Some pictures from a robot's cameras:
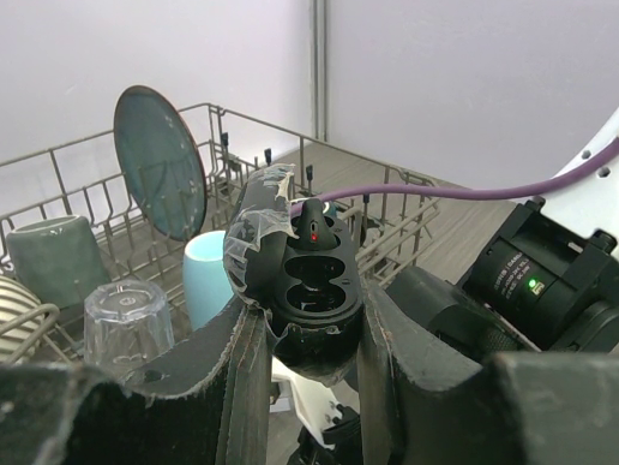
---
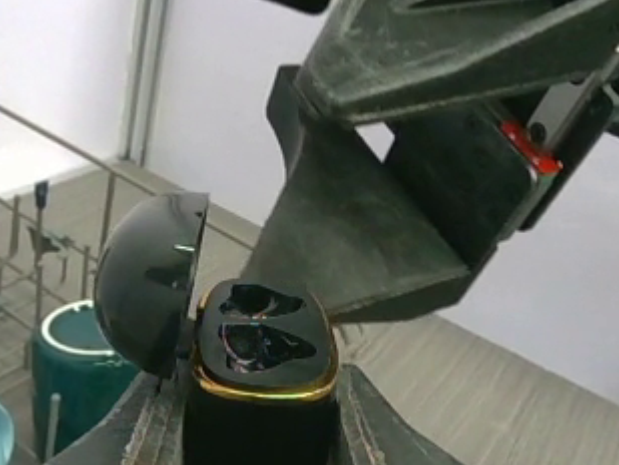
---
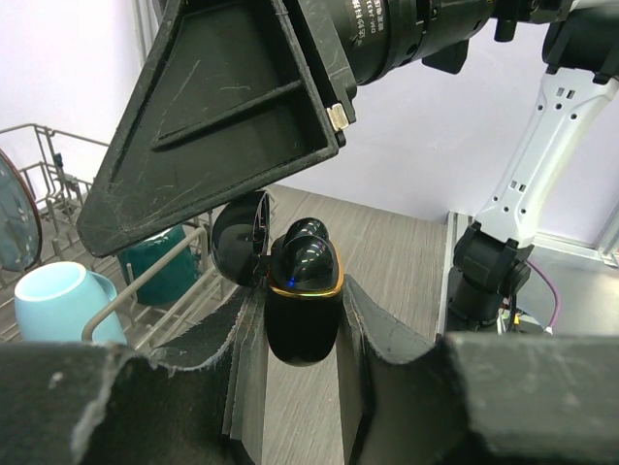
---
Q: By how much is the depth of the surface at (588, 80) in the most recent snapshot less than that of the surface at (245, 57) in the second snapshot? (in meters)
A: 0.531
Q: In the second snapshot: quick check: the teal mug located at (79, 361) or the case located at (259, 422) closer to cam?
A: case
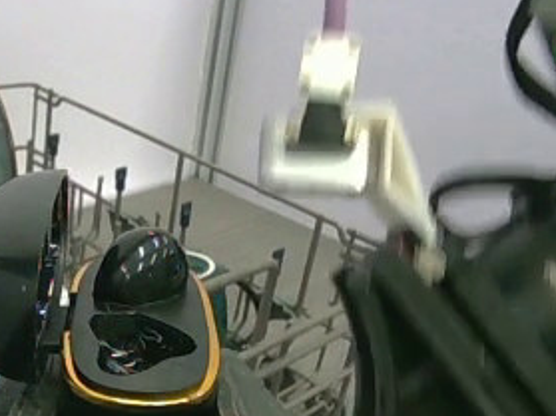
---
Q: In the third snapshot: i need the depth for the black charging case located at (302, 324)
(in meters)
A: 0.113
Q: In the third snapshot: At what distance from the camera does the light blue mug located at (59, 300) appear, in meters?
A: 0.327
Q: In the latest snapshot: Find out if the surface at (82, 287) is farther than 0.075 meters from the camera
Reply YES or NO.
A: YES.
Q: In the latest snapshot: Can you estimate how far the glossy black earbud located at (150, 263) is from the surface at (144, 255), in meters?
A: 0.002
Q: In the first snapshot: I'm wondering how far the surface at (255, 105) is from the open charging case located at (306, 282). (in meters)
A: 0.859
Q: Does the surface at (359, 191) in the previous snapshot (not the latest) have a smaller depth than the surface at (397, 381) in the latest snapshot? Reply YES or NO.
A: NO.
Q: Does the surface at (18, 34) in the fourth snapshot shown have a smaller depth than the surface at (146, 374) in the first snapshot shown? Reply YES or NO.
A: NO.
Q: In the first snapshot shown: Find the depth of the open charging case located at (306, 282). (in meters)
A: 0.121
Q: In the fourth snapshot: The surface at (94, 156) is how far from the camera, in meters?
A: 0.947
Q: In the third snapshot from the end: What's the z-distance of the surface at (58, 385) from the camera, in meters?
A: 0.431
